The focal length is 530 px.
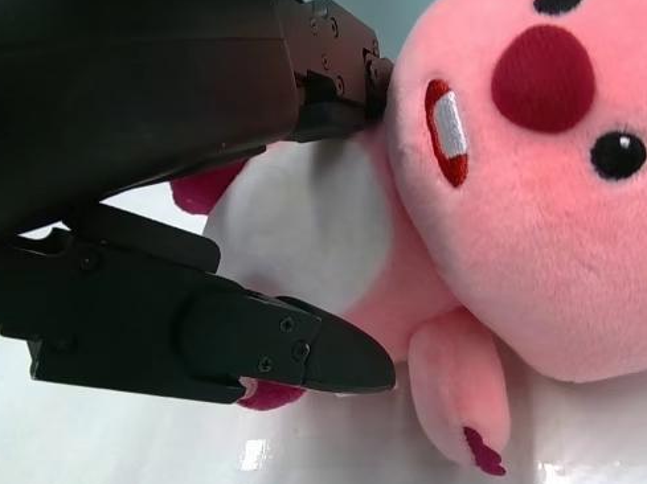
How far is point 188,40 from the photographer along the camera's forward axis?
72mm

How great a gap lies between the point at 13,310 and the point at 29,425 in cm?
23.4

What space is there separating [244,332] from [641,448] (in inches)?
4.65

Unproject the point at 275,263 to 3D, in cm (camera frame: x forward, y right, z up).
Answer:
(13.5, -1.2, -0.6)

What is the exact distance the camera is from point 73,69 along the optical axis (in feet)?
0.200

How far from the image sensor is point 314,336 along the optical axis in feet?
0.374

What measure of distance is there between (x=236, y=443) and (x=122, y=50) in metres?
0.170

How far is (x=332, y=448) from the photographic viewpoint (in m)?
0.182

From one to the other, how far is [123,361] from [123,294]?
0.012 meters

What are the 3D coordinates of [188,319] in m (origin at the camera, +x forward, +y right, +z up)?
(0.096, -0.025, -0.014)

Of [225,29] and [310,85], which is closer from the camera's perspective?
[225,29]

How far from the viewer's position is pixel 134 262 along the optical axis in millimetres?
91

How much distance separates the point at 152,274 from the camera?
0.093m

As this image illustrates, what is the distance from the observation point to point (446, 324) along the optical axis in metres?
0.147

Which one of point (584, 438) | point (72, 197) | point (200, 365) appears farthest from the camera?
point (584, 438)

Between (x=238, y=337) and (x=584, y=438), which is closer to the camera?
(x=238, y=337)

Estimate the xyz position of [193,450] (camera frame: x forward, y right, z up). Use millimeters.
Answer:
(208, -53, -85)

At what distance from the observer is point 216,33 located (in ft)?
0.248

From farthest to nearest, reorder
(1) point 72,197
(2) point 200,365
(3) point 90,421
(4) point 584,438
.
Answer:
(3) point 90,421, (4) point 584,438, (2) point 200,365, (1) point 72,197

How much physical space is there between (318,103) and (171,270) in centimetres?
4.9

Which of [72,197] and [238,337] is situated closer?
[72,197]

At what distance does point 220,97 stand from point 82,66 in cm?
2.0

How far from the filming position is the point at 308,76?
11.0 cm
